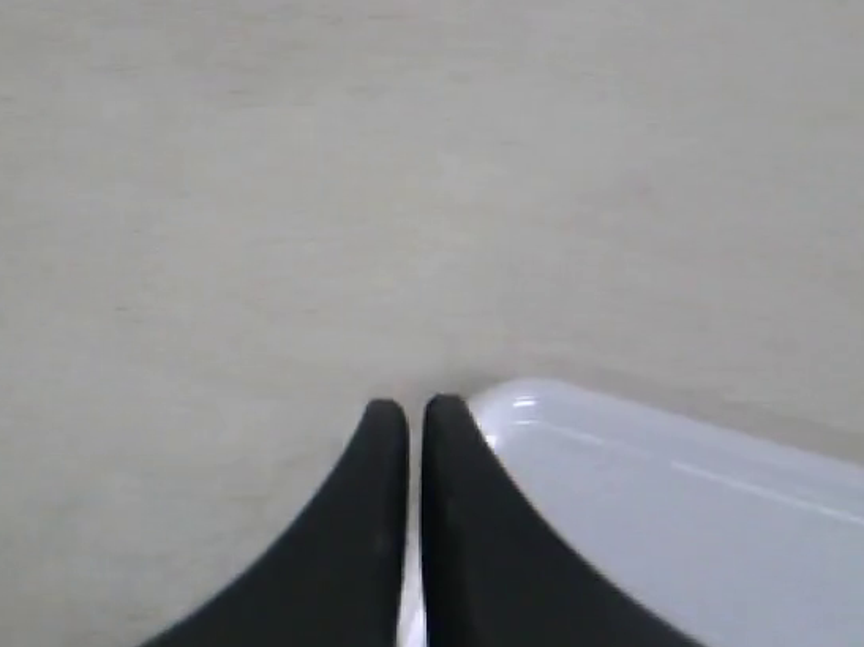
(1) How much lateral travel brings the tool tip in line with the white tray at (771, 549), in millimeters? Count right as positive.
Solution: +120
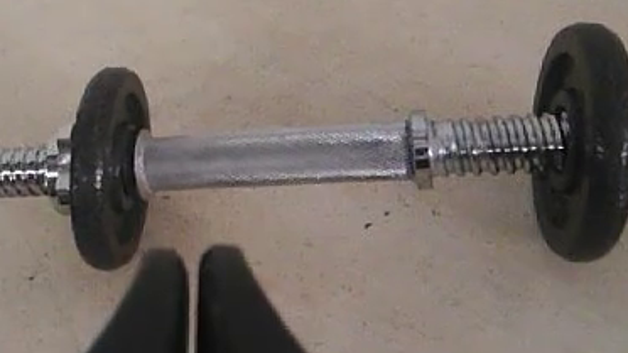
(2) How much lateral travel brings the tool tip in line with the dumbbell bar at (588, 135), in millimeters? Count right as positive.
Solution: +137
